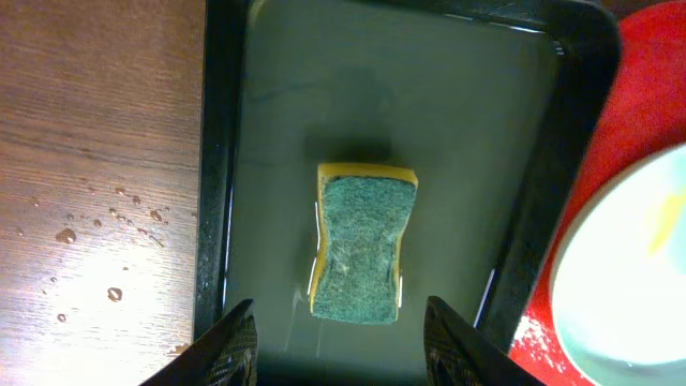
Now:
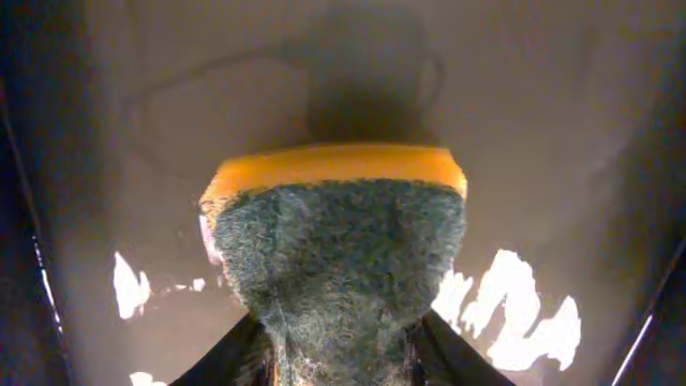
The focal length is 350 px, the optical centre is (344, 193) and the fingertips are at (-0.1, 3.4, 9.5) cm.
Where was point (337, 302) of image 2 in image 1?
[366, 221]
